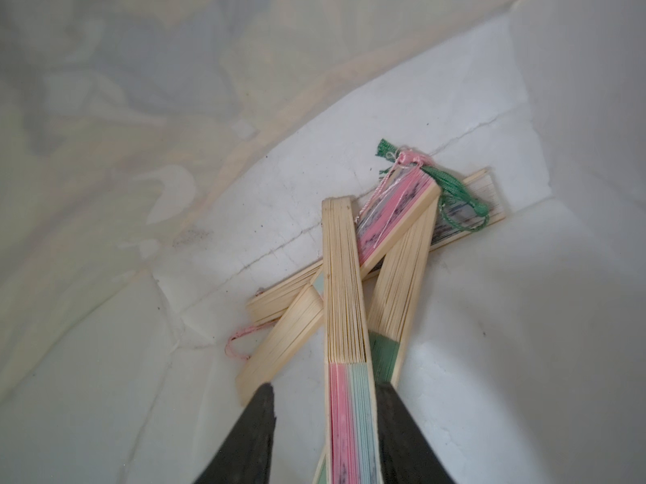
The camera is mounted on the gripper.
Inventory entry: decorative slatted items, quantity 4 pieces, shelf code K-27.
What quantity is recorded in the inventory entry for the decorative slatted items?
4 pieces

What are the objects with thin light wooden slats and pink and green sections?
Folding fans

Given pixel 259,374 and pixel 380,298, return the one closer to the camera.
That's pixel 380,298.

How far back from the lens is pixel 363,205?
Roughly 8.8 inches.

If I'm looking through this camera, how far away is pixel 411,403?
The depth is 7.3 inches.

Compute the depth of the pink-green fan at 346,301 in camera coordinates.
I'd say 7.5 inches.

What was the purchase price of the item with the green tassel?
The photo does not show what the item with the green tassel cost.

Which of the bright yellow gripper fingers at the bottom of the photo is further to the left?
The gripper fingers at the bottom of the photo are black, not bright yellow.

